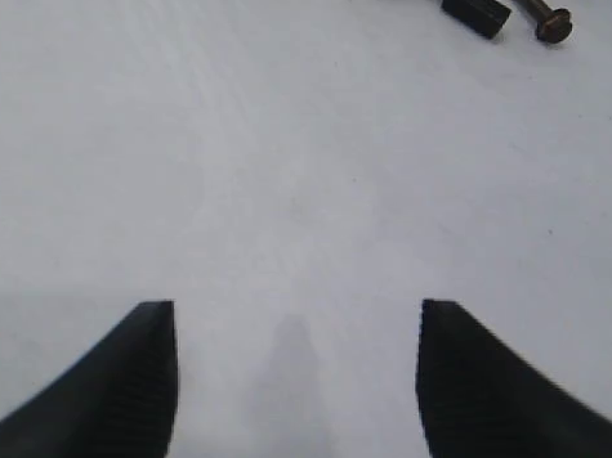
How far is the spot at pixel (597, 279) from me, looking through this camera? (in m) 0.236 meters.
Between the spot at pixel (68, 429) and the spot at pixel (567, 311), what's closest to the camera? The spot at pixel (68, 429).
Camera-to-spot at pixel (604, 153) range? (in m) 0.254 meters.
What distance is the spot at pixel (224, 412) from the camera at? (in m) 0.173 meters.
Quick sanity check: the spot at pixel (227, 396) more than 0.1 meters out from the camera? Yes.
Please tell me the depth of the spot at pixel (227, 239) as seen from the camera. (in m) 0.202 meters.
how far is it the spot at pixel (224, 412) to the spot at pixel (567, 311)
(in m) 0.123 meters.
